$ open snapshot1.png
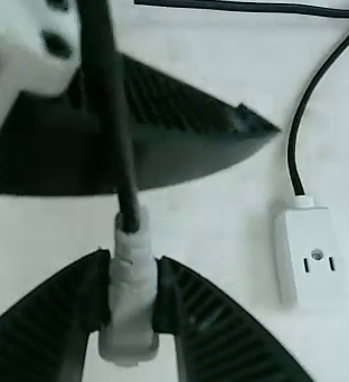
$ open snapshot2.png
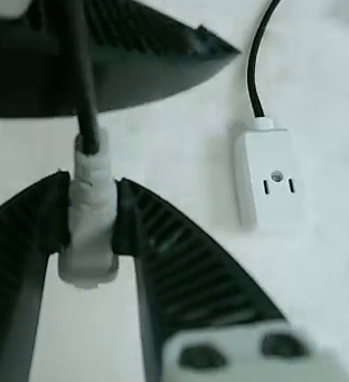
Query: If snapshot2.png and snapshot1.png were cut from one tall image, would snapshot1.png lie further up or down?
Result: up
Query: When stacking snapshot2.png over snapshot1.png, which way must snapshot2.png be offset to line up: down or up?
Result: down
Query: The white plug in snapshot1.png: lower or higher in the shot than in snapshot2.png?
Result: lower
